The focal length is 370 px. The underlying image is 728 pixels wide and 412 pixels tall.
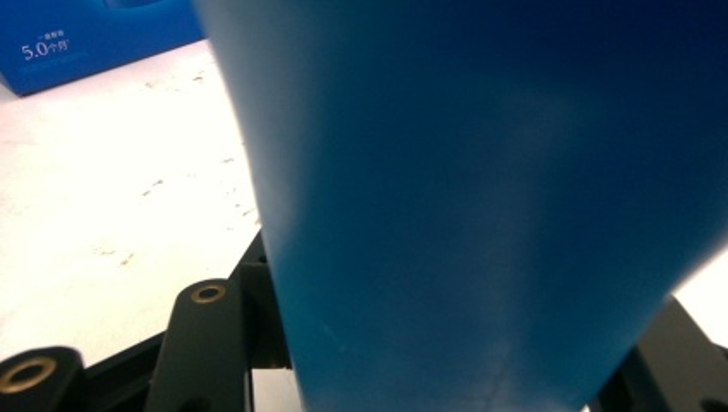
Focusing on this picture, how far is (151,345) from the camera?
7.1cm

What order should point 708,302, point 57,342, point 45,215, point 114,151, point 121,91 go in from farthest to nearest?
point 121,91 → point 114,151 → point 45,215 → point 708,302 → point 57,342

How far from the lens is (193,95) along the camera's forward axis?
0.315 m

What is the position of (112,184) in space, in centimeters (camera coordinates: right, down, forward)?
(-15.8, -1.3, 23.4)

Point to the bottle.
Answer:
(481, 196)

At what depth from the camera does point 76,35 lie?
31.3cm

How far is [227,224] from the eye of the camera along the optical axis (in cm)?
21.1

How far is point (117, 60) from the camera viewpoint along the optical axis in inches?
13.62

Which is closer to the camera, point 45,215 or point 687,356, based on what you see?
point 687,356

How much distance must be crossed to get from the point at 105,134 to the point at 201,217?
12.6cm

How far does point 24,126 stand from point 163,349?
1.047 ft

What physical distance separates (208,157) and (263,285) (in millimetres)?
199

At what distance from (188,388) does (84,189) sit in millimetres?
231

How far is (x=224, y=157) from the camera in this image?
256mm

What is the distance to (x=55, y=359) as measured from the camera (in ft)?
0.201

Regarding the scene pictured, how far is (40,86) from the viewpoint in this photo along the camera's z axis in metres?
0.310

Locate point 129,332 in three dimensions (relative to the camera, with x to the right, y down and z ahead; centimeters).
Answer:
(-10.4, 5.6, 16.4)

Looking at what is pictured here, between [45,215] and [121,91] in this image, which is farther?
[121,91]
